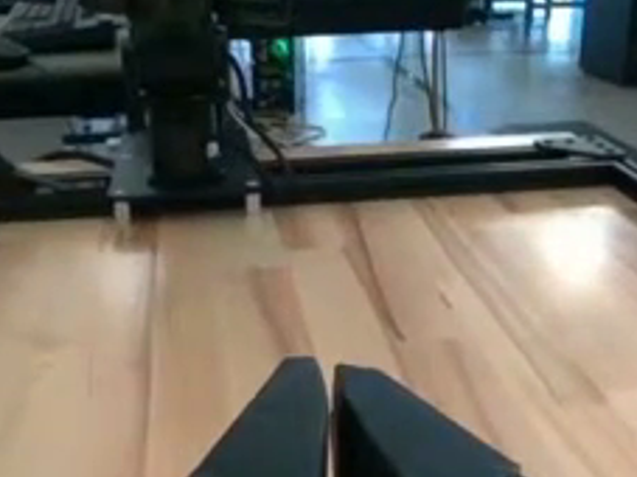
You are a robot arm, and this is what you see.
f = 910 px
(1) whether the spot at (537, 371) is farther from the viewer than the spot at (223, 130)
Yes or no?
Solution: No
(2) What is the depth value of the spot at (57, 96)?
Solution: 1.013 metres
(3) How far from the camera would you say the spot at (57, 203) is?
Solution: 0.732 metres
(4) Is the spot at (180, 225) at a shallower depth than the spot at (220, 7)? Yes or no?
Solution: No
